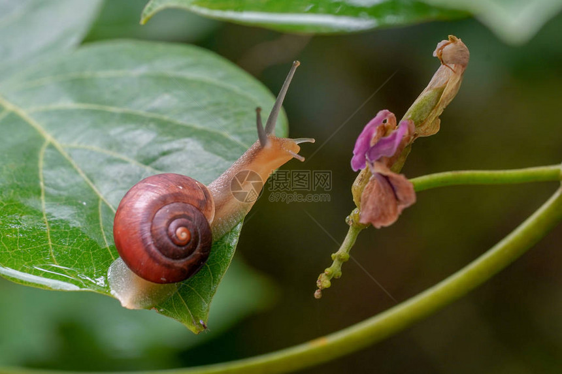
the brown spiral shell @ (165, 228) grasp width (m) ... 0.017
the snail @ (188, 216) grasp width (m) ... 0.014
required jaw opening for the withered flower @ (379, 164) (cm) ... 0.8
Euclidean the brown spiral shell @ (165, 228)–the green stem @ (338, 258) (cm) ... 3.1
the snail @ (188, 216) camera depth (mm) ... 124
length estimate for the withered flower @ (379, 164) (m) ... 0.016
